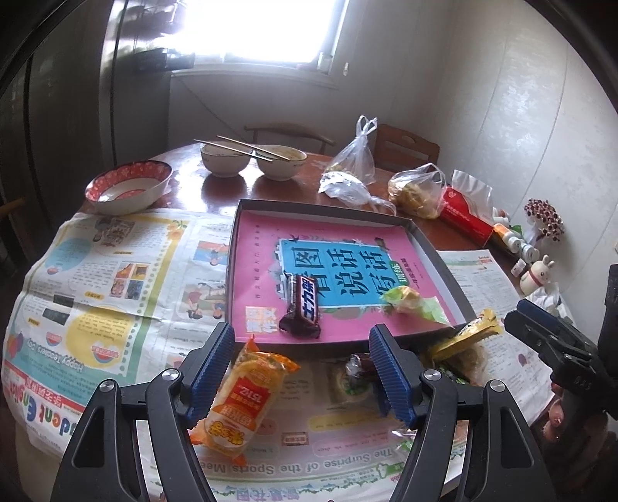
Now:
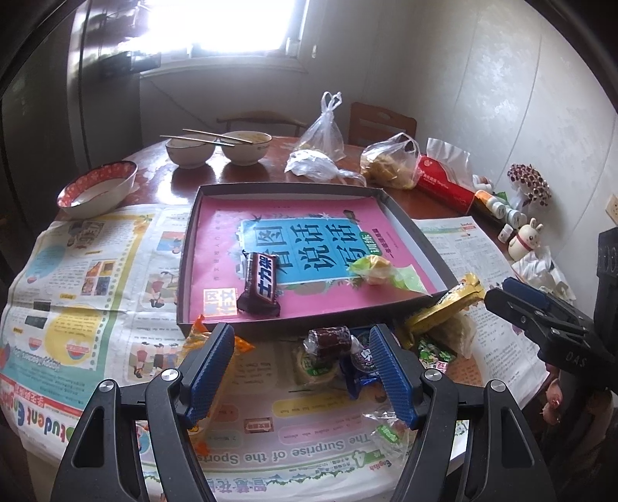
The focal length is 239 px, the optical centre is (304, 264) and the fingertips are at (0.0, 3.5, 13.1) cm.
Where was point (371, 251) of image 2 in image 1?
[400, 280]
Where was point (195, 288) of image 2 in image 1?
[237, 304]
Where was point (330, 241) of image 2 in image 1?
[364, 268]
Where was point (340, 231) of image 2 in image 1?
[372, 258]
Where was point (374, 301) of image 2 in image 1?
[403, 330]
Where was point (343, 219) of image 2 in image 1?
[375, 246]
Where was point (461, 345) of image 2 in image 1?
[475, 373]
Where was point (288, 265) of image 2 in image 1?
[326, 289]
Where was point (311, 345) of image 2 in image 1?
[353, 368]
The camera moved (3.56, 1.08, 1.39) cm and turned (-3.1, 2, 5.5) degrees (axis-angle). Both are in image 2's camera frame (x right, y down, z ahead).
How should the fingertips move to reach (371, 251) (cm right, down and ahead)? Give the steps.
Match in image 1: (400, 280)
Lens distortion: too large to triangulate
Depth ≈ 31.0 cm
Right of the camera ≈ 8.9 cm
Down from the camera ≈ -1.7 cm
From the fingertips = (right, down, depth) - fingertips = (8.9, -1.7, 31.0) - (0.0, 3.5, 13.1) = (8.9, -5.2, 17.9) cm
Between the fingers? no
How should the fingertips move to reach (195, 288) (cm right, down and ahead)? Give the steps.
Match in image 1: (237, 304)
Lens distortion: too large to triangulate
Depth ≈ 22.1 cm
Right of the camera ≈ -10.9 cm
Down from the camera ≈ 2.4 cm
From the fingertips = (right, down, depth) - fingertips = (-10.9, 2.4, 22.1) - (0.0, 3.5, 13.1) = (-10.9, -1.1, 9.0) cm
Between the fingers? no
